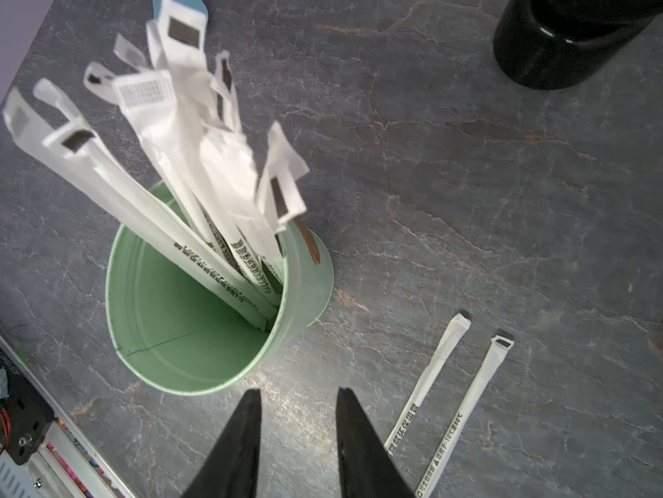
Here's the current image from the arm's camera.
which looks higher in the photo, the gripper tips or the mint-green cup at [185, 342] In the photo, the mint-green cup at [185, 342] appears higher than the gripper tips.
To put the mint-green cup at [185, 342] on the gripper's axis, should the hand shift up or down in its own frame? Go down.
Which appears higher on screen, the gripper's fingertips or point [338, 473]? In the picture, the gripper's fingertips appear higher than point [338, 473].
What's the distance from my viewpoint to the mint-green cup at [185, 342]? It's 18.9 centimetres away.
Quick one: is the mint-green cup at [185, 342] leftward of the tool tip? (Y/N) Y
